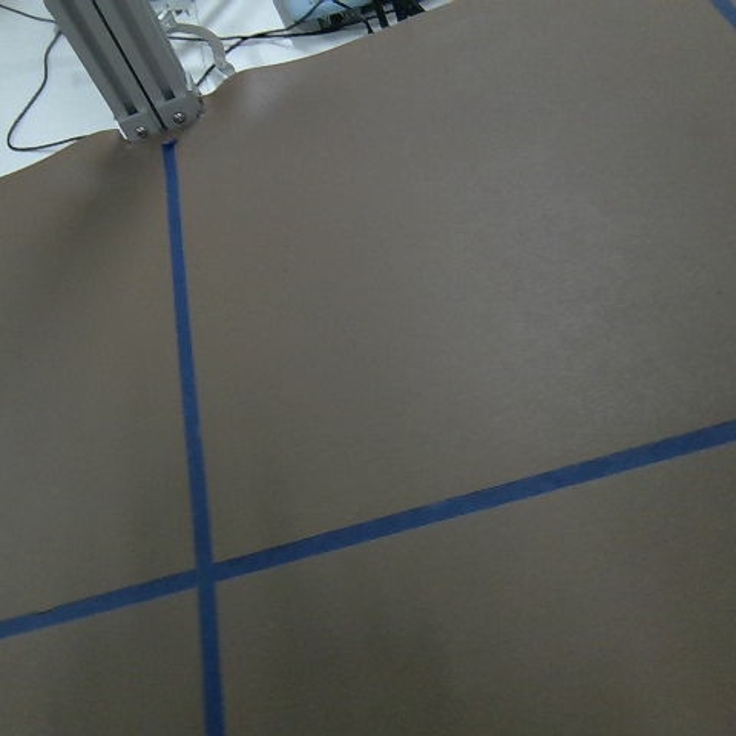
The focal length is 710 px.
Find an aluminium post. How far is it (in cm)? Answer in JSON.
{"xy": [134, 69], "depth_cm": 53.4}
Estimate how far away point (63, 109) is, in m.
0.89
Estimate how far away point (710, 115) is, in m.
0.43
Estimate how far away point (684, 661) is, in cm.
29.1
